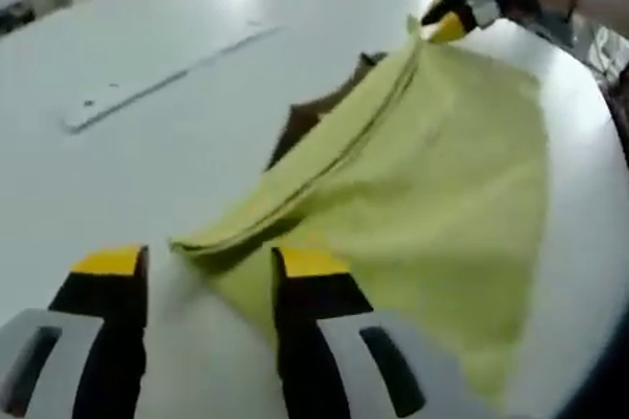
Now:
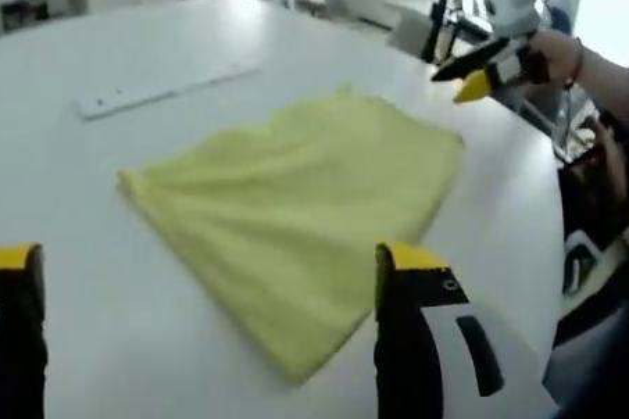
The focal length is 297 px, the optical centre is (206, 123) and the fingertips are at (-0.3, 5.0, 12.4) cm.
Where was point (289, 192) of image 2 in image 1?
[389, 195]
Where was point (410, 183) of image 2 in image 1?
[508, 148]
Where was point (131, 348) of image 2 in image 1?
out of view
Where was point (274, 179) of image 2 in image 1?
[367, 182]
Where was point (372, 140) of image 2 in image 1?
[451, 101]
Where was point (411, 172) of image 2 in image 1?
[508, 131]
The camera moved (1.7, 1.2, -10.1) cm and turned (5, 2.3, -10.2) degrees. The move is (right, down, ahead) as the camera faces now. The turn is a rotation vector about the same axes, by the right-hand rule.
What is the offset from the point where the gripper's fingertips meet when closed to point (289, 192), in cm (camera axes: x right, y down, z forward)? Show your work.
Match in image 1: (389, 195)
Lens distortion: too large to triangulate
Depth by eye ~ 24.6 cm
Right of the camera ~ 7.2 cm
Down from the camera ~ 6.0 cm
From the fingertips = (right, down, depth) - fingertips = (7.2, 6.0, 24.6) - (-0.3, 5.0, 12.4) = (7.5, 1.0, 12.2) cm
Would the fingertips close on that exact spot? no
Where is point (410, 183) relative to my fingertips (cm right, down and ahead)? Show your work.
Match in image 1: (508, 148)
Lens distortion: too large to triangulate
Depth by eye ~ 25.0 cm
Right of the camera ~ 21.1 cm
Down from the camera ~ 6.3 cm
From the fingertips = (right, down, depth) - fingertips = (21.1, 6.3, 25.0) - (-0.3, 5.0, 12.4) = (21.4, 1.3, 12.6) cm
Would the fingertips close on that exact spot? no
